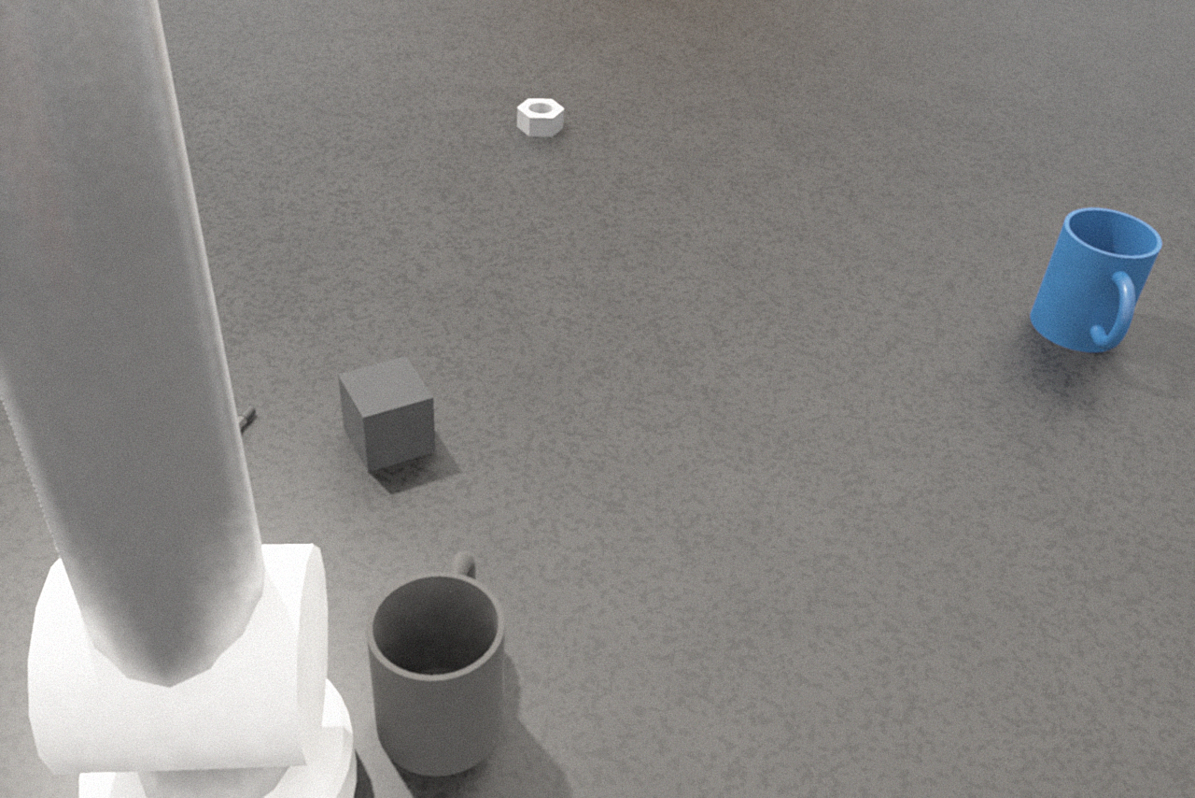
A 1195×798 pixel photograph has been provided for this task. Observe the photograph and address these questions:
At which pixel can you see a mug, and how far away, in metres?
(435,643), 0.614 metres

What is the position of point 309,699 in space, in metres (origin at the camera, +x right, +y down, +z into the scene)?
(-0.123, 0.128, 0.495)

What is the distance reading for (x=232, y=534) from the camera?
17.04 inches

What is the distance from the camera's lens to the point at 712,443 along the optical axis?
0.788 meters

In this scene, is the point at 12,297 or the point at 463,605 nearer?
the point at 12,297

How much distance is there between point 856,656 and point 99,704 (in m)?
0.398

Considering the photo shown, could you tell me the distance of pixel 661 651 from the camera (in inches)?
25.63

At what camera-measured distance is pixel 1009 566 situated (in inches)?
28.23

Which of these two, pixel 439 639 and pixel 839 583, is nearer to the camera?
pixel 439 639

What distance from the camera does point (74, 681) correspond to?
17.83 inches

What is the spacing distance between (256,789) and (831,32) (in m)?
1.108

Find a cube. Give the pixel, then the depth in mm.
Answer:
(387,413), 725 mm

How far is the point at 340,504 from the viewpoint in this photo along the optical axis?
72.4 centimetres

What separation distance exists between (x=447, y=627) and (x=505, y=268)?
398mm

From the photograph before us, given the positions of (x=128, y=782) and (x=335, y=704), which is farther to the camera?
(x=335, y=704)

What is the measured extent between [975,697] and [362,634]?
342 millimetres

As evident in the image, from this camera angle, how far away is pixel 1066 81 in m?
1.282

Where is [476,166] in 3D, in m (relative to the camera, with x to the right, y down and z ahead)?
(-0.110, -0.212, 1.058)

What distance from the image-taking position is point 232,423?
41.8cm
